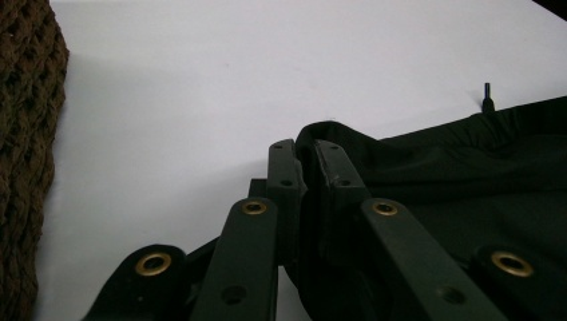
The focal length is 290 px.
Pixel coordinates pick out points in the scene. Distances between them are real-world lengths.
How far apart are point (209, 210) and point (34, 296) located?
7.1cm

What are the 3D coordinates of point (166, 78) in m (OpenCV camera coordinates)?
(-0.078, -0.055, 0.194)

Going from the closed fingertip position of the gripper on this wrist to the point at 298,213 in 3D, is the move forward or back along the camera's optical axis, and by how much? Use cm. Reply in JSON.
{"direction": "back", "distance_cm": 3.0}

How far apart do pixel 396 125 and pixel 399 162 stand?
4.0 cm

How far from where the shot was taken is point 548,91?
273 mm

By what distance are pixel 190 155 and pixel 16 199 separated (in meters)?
0.075

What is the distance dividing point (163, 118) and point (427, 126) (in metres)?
0.180

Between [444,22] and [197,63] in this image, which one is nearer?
[197,63]

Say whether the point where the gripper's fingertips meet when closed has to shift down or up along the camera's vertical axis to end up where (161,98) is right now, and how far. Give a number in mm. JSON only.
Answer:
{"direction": "up", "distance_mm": 47}

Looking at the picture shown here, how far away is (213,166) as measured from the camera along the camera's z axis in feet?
0.522

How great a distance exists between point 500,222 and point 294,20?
0.739 ft

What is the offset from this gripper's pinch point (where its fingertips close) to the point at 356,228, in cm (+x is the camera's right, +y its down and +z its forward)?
(1.0, 1.1, -3.6)

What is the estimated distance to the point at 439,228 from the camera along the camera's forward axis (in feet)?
0.527

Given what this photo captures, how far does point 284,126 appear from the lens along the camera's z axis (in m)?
0.186

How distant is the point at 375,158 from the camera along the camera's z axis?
0.175 m

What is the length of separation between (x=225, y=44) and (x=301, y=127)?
99 mm

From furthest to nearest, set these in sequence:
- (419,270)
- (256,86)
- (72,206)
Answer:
(256,86) → (72,206) → (419,270)

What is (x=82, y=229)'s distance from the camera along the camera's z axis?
127mm

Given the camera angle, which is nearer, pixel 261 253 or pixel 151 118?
pixel 261 253

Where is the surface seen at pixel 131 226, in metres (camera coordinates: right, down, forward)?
(-0.069, 0.030, 0.132)

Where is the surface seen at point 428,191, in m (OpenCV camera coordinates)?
(0.085, 0.018, 0.169)

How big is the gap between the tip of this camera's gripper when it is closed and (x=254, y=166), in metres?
0.057

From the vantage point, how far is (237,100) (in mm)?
192

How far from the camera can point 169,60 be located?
20.5cm

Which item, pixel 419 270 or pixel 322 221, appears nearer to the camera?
pixel 419 270

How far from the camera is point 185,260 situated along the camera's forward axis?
6.1cm

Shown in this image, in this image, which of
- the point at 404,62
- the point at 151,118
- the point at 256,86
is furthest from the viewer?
the point at 404,62
